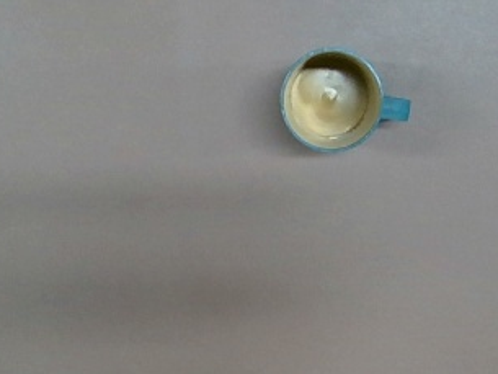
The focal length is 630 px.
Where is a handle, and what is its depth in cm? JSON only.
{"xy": [395, 110], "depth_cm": 56.3}
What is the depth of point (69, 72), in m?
0.599
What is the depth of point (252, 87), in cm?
59.3
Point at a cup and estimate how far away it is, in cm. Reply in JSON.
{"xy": [333, 102], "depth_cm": 58.4}
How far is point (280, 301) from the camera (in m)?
0.642
